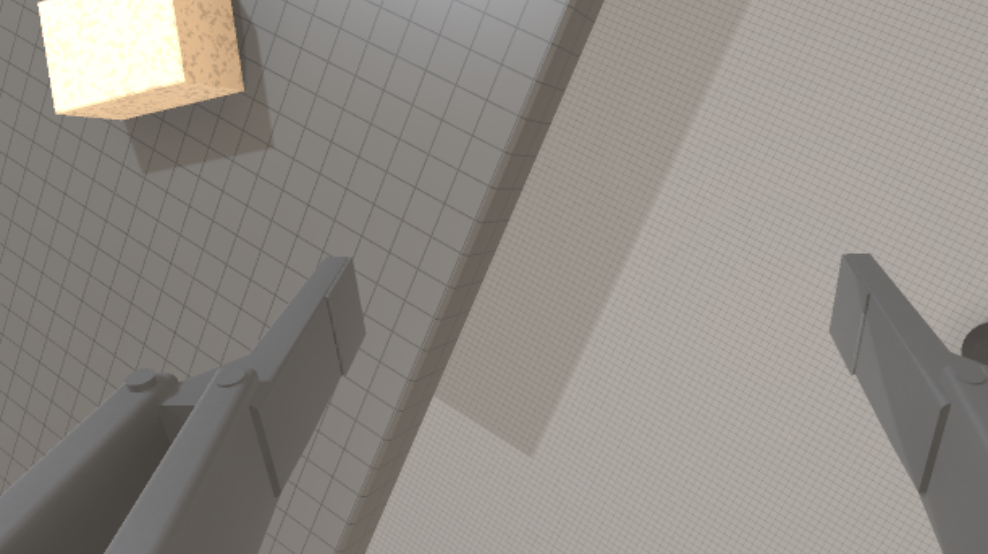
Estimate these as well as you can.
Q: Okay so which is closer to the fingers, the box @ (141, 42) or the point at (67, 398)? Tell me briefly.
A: The box @ (141, 42) is nearer.
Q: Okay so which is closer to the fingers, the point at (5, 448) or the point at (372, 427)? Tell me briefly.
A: The point at (372, 427) is nearer.
